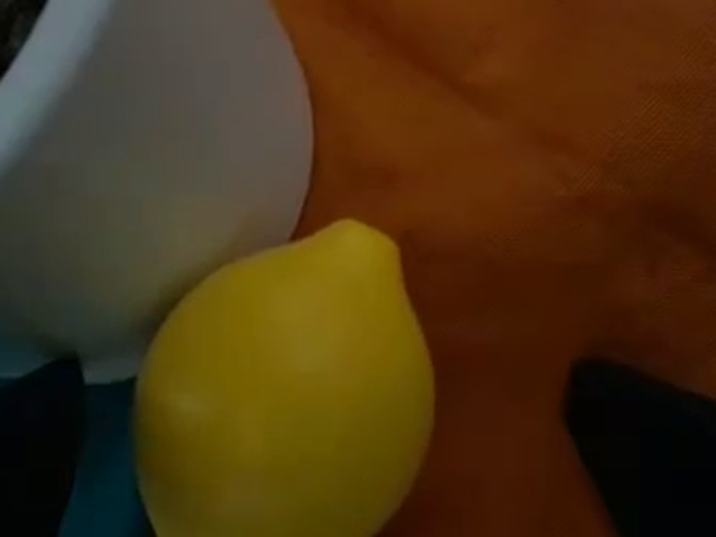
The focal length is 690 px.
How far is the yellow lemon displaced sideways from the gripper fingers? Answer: Left by 0.8 cm
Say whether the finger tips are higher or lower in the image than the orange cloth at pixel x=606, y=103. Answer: Lower
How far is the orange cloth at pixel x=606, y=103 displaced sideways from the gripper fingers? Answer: Right by 4.3 cm
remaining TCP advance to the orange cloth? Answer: 1.5 cm
